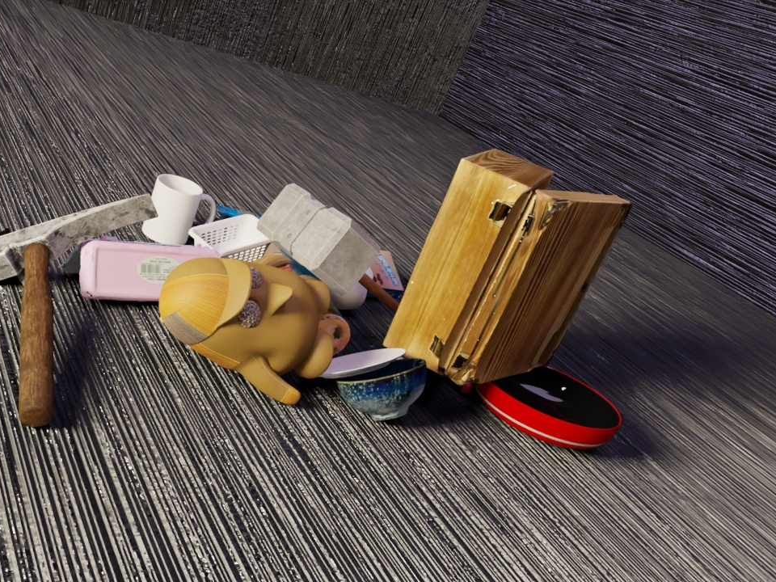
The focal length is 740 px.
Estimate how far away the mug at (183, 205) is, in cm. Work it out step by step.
Edge pixels: (184, 177), (164, 244)
True size across the view ≈ 11.2 cm
Size in the image = √((184 - 164)² + (244 - 177)²) = 70 px
Distance from the camera = focal length · true size / size in the image = 740 · 11.2 / 70 = 118.4 cm
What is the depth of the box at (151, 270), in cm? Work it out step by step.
Edge pixels: (82, 247), (219, 256)
True size across the view ≈ 18.6 cm
Size in the image = √((219 - 82)² + (256 - 247)²) = 137 px
Distance from the camera = focal length · true size / size in the image = 740 · 18.6 / 137 = 100.5 cm
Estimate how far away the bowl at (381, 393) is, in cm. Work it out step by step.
Edge pixels: (342, 397), (426, 369)
True size across the view ≈ 11.2 cm
Size in the image = √((426 - 342)² + (397 - 369)²) = 89 px
Distance from the camera = focal length · true size / size in the image = 740 · 11.2 / 89 = 93.1 cm
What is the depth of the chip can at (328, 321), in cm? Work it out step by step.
Edge pixels: (270, 244), (346, 346)
True size across the view ≈ 18.6 cm
Size in the image = √((346 - 270)² + (346 - 244)²) = 127 px
Distance from the camera = focal length · true size / size in the image = 740 · 18.6 / 127 = 108.4 cm
